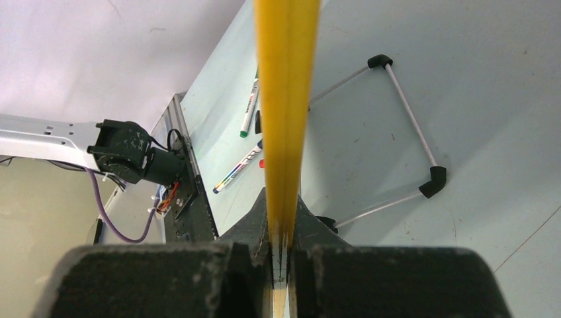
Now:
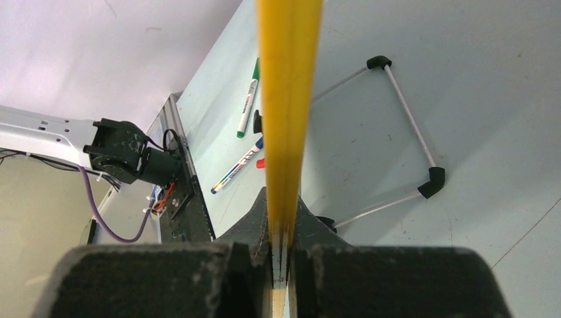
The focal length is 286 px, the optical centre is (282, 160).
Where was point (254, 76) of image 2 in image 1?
[256, 75]
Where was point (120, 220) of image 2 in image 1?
[125, 219]
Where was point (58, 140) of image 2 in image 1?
[63, 143]
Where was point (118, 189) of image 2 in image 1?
[124, 188]
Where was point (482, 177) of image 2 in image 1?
[486, 177]
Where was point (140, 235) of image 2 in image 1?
[146, 235]
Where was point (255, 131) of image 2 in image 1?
[257, 131]
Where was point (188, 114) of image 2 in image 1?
[192, 114]
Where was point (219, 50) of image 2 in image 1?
[223, 49]
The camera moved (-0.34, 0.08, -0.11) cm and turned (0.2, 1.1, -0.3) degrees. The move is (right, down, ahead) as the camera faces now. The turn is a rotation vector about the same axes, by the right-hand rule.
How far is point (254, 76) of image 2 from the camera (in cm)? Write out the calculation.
Match in image 1: (256, 75)
Lens distortion: small
Without the rotation = (256, 75) rotated by (-0.2, -1.1, 0.3) degrees = (251, 76)
Shift in x = 251 - 254 = -3 px, too small to triangulate
Depth by eye: about 46.2 cm
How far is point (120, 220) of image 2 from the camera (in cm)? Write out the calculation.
Match in image 1: (125, 219)
Lens distortion: small
Without the rotation = (125, 219) rotated by (-0.2, -1.1, 0.3) degrees = (117, 220)
Shift in x = 117 - 120 = -3 px, too small to triangulate
Depth by eye: about 70.1 cm
